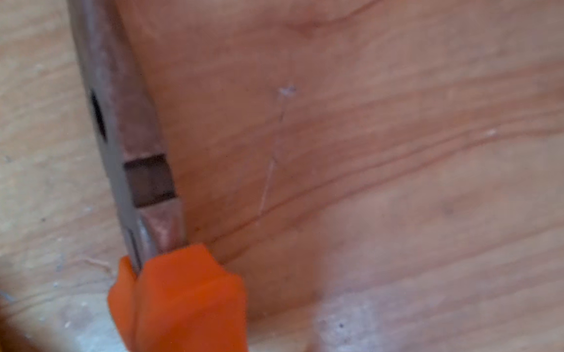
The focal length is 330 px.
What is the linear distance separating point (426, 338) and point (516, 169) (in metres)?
0.047

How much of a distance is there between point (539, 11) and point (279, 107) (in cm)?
6.0

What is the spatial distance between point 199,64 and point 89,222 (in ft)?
0.159

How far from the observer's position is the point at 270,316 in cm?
9.2

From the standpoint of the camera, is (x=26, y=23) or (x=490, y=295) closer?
(x=26, y=23)

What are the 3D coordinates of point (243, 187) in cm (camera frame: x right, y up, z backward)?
(-1.1, -0.3, -8.5)

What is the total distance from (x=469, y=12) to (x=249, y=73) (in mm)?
51

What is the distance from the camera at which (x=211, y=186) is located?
0.084 meters

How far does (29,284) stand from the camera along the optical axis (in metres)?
0.081

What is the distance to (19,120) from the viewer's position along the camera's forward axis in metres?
0.075

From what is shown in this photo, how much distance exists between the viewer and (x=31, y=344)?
3.31 inches

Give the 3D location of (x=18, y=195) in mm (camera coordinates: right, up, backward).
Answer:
(-71, -5, -78)

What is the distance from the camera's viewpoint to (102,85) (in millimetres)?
65

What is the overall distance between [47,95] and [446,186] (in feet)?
0.337

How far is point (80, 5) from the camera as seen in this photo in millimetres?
64

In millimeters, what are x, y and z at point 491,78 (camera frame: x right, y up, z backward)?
(48, 21, -90)

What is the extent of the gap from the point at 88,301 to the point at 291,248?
0.060 meters

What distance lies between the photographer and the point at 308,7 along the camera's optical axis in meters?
0.081

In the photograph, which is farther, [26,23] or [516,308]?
[516,308]

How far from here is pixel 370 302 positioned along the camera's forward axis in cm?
9.5
